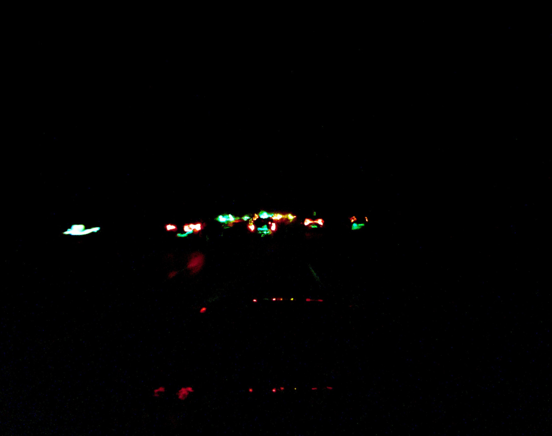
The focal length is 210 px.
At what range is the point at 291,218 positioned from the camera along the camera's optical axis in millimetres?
67926

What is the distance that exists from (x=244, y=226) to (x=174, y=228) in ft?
12.3

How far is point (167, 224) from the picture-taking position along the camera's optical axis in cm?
864

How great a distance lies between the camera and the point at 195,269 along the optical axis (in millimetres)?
5867

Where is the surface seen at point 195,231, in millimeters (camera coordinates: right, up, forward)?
(-3662, -644, 8934)

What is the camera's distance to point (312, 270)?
5.52 meters

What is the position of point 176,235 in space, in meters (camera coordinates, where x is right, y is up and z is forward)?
(-4.33, -0.79, 8.63)

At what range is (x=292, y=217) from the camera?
67933mm

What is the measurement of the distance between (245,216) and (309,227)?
24.9 feet

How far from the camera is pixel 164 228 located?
339 inches

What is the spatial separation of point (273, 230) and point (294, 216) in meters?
56.7

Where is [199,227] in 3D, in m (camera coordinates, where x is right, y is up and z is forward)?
(-3.51, -0.46, 8.97)

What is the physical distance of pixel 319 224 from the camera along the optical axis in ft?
57.6

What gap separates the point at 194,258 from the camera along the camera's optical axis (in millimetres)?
7217

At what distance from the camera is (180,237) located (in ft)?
28.3
